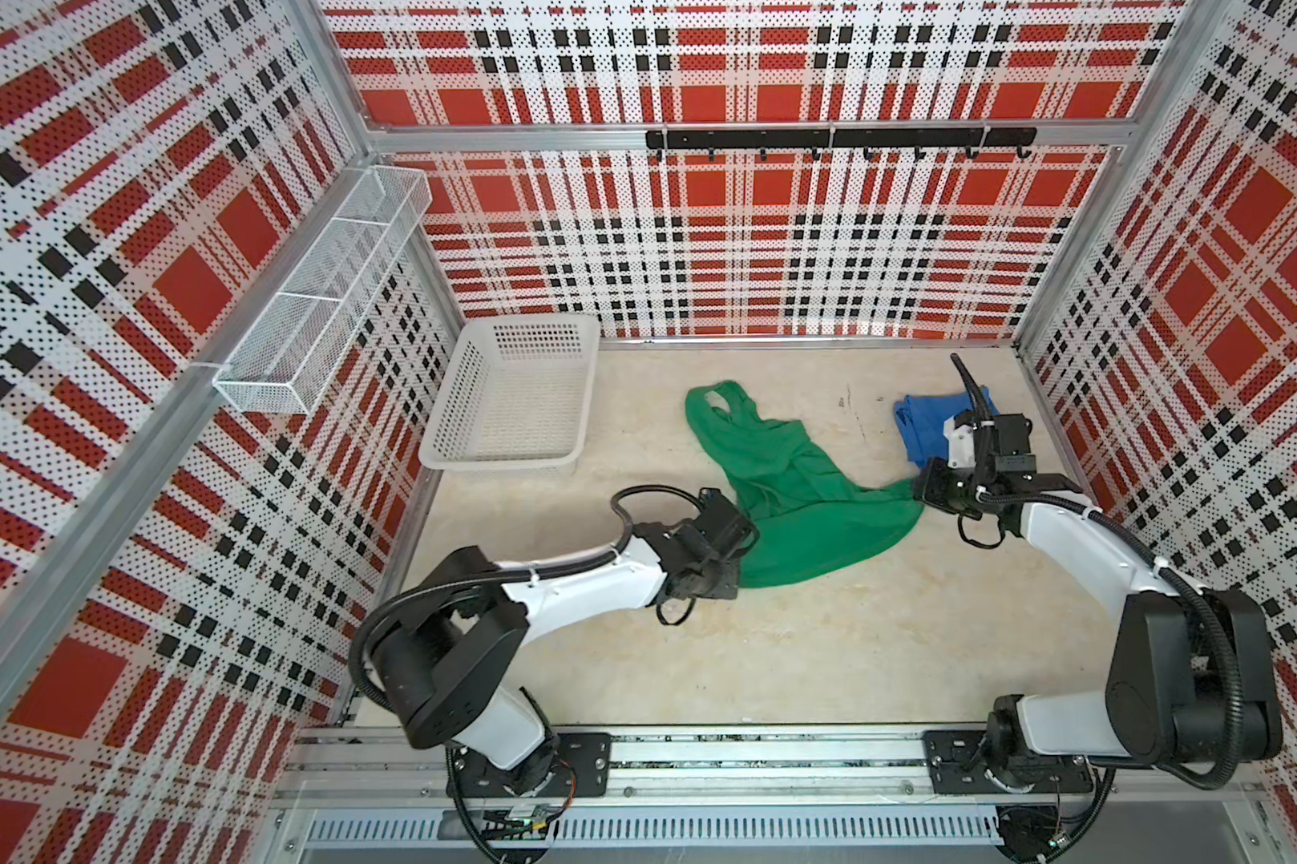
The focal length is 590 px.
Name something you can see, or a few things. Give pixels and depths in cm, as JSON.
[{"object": "white plastic laundry basket", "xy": [515, 393], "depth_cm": 115.2}]
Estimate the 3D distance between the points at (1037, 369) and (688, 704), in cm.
96.7
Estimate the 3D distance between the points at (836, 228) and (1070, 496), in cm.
64.6
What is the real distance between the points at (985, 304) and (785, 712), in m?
0.88
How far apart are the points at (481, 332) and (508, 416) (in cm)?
18.1
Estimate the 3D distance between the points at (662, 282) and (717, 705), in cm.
76.2
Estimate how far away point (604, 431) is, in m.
1.10
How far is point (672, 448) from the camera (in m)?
1.07
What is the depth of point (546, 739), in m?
0.64
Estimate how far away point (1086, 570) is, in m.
0.54
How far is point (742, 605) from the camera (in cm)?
88.8
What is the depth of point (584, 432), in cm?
97.3
